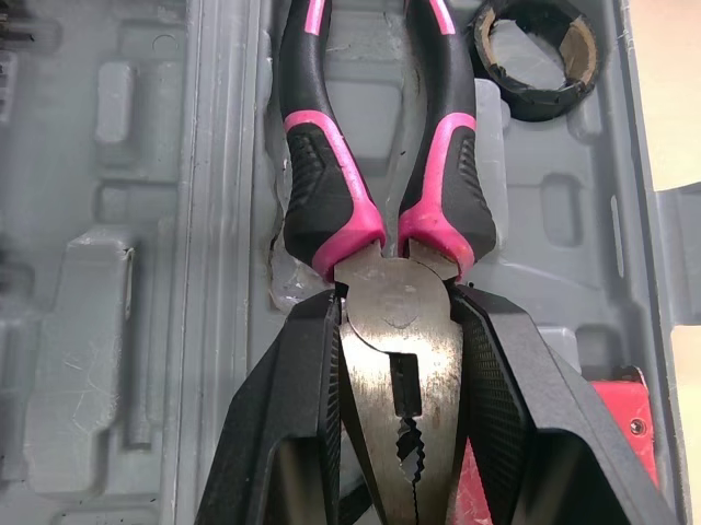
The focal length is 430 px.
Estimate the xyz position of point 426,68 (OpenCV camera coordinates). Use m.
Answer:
(0.021, -0.054, 0.120)

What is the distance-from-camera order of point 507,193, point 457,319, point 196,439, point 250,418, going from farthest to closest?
point 507,193 → point 196,439 → point 457,319 → point 250,418

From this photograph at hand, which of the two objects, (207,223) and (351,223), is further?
(207,223)

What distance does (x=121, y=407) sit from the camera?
11.4cm

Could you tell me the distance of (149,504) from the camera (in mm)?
112

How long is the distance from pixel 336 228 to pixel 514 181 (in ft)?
0.241

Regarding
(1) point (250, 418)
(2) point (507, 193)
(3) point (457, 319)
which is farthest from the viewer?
(2) point (507, 193)

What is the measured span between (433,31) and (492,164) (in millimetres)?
41

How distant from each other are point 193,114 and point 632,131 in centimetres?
13.4

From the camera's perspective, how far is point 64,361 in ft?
0.376

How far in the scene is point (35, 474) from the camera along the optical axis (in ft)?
0.368

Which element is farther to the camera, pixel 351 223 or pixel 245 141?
pixel 245 141

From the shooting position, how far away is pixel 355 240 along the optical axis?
0.088 m

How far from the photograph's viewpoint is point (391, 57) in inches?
5.49

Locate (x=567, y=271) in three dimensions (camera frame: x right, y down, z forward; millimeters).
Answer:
(66, 3, 131)

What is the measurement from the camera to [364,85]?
13.7 centimetres

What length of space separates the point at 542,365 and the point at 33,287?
0.431 ft

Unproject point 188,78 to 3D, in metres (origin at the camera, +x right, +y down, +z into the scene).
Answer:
(-0.047, -0.053, 0.125)

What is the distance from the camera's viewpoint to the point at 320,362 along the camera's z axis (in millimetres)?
67

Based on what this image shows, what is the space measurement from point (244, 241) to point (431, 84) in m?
0.066

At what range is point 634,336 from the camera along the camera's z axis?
127mm

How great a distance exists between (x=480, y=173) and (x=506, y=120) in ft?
0.073

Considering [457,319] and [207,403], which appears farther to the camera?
[207,403]
